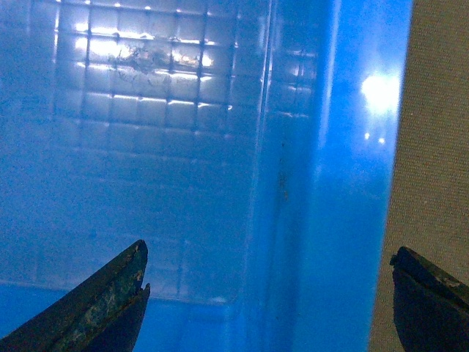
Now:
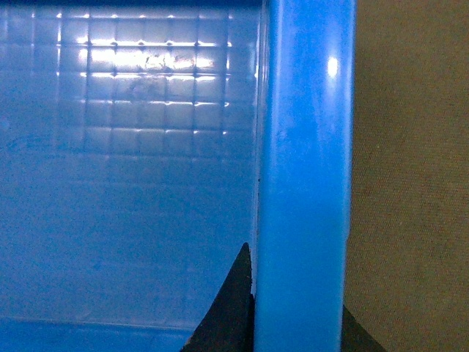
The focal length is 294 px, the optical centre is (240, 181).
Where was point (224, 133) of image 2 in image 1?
[229, 108]
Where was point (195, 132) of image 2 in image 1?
[201, 104]
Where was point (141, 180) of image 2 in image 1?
[143, 150]
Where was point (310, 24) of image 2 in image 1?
moved
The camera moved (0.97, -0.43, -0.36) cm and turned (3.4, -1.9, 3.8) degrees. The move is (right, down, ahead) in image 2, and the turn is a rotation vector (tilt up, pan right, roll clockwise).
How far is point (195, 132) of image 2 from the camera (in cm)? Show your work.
In image 1: (201, 104)
Lens distortion: small
Corrected for the turn = (201, 104) rotated by (-3.4, 1.9, -3.8) degrees = (207, 125)
Parallax in x = 207 - 195 = 12 px
Pixels from centre = 207 - 240 = -33 px
Depth = (focal length * move right - pixels from centre * move ahead) / parallax = (294 * 0.97 - (-33) * (-0.36)) / 12 = (285.18 - 11.88) / 12 = 273.3 / 12 = 22.8 cm
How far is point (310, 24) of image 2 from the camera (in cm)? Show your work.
In image 1: it moved, so can't triangulate
Estimated depth: about 6.4 cm
